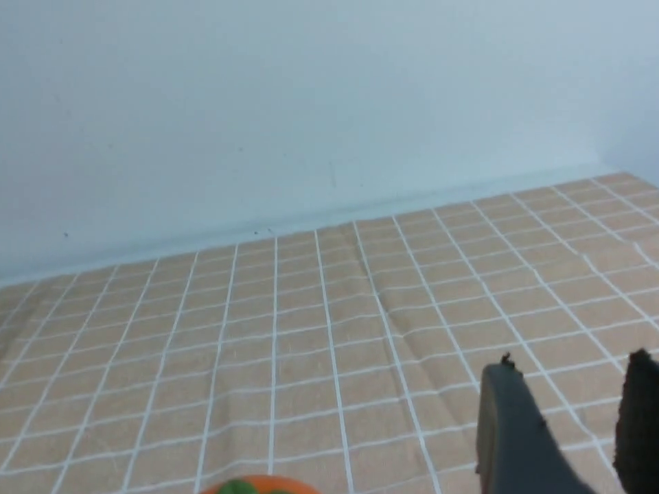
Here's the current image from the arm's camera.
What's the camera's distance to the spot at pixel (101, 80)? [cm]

69.4 cm

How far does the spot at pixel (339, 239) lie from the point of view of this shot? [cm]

71.0 cm

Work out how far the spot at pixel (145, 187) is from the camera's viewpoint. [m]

0.753 m

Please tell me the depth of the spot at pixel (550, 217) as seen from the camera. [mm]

663 mm

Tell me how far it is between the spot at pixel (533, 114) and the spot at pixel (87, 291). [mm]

561 mm

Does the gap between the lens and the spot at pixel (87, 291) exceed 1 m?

no

